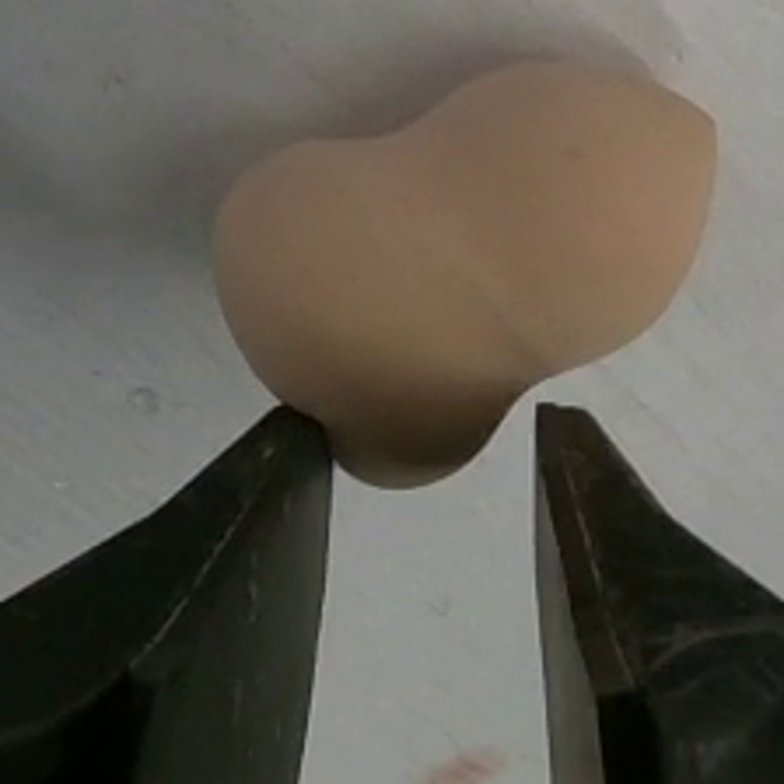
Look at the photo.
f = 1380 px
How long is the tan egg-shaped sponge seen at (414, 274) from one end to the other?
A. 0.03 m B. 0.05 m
B
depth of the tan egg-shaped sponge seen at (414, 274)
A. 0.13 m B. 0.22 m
A
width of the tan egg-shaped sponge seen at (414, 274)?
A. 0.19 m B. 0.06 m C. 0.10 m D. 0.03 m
D
